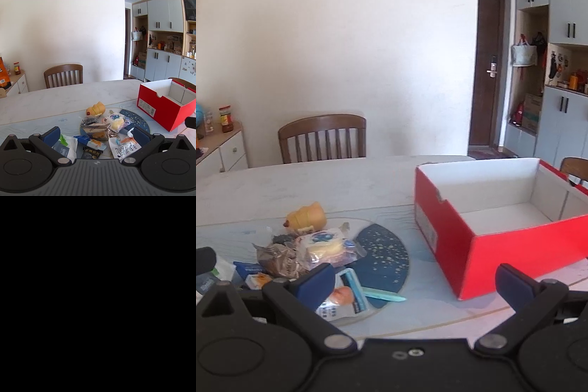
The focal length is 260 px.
Input: The spot at (536,67) farther than the spot at (341,319) by? Use a full sentence.
Output: From the camera, the spot at (536,67) is more distant than the spot at (341,319) by 211.0 cm.
Input: Under 70 cm from the camera, the spot at (521,266)? True or false?
Output: True.
Input: how much behind the spot at (435,224) is the spot at (551,130)
Use a full sentence.
Output: Relative to the spot at (435,224), the spot at (551,130) is further back by 176.7 cm.
Input: Would you say the red box at (510,242) sits under 20 cm away from the camera? True or false?
Output: False.
